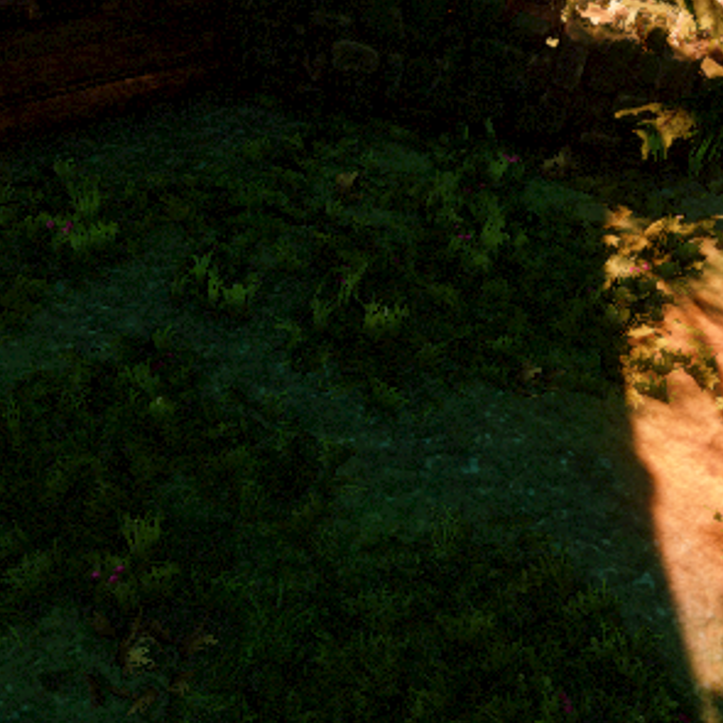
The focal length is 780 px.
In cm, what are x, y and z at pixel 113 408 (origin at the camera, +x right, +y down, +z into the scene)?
(-149, 32, 506)

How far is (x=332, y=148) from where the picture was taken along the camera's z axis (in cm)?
796

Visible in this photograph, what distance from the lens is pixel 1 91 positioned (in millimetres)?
7165

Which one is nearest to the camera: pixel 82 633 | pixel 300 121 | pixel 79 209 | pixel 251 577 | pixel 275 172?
pixel 82 633

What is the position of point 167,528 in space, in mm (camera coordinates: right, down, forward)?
(-1023, 923, 4325)

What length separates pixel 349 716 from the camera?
12.1ft

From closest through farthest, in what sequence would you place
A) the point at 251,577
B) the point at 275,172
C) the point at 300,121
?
the point at 251,577, the point at 275,172, the point at 300,121

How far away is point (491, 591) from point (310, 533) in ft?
3.59

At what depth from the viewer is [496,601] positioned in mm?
4158

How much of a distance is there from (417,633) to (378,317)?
7.57 ft

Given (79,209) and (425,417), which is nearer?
(425,417)

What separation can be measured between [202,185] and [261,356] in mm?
2215

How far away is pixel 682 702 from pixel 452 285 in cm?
361

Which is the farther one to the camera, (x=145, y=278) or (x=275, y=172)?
(x=275, y=172)

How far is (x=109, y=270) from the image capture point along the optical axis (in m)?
6.12

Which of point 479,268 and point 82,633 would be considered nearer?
point 82,633

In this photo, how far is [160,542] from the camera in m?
4.27

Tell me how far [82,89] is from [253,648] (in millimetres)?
5659

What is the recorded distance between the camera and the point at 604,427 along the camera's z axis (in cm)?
532

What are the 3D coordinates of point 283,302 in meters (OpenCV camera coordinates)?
(-0.55, -0.41, 6.09)

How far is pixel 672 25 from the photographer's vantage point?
37.7 ft

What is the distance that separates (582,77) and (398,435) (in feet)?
15.0

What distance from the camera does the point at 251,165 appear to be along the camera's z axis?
24.8 ft
